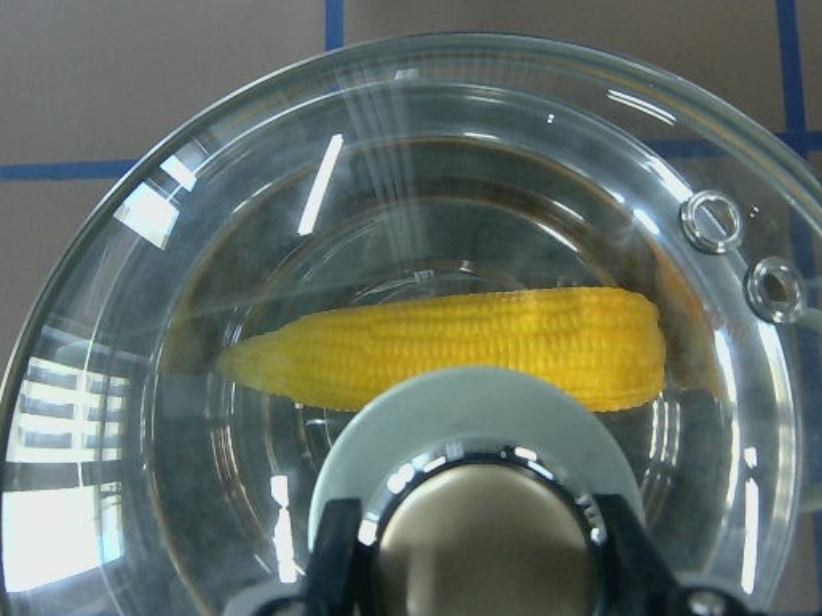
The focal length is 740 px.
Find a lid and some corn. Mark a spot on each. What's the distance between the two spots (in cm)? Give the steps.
Lid: at (391, 169), depth ~ 23.8 cm
Corn: at (591, 340), depth ~ 27.0 cm
Gap across the image ~ 9.2 cm
Depth gap = 27.0 - 23.8 = 3.2 cm
Distance = sqrt(gap across the image**2 + depth gap**2) = sqrt(9.2**2 + 3.2**2) = 9.7 cm
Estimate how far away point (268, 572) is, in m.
0.238
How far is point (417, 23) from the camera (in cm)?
39.9
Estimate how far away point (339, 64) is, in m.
0.210
